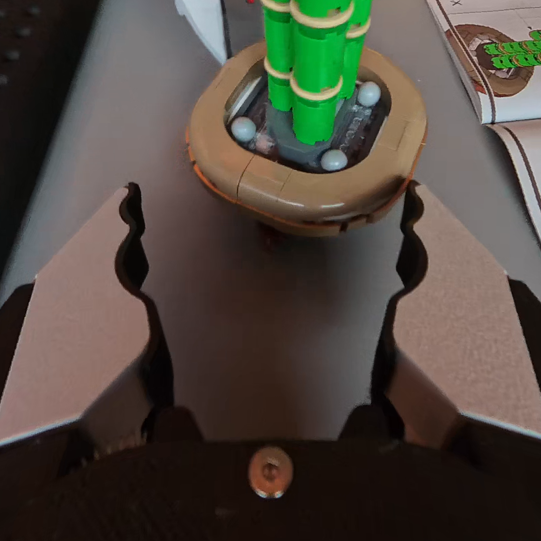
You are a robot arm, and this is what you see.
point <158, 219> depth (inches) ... 7.5
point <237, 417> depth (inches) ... 6.3
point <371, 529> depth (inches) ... 2.0
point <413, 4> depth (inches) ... 9.5
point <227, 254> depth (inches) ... 7.2
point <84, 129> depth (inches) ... 8.4
